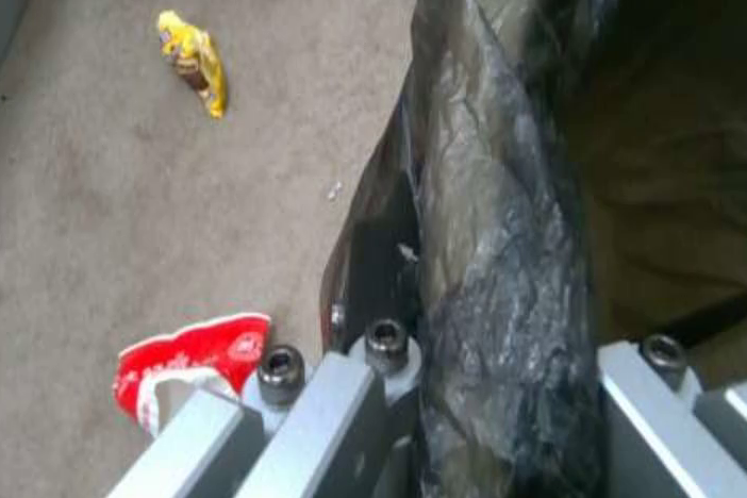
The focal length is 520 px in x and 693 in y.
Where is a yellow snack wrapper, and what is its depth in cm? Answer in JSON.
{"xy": [188, 48], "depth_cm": 81.1}
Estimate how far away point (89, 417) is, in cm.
55.6
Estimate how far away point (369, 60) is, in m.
0.81
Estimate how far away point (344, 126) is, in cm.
74.6
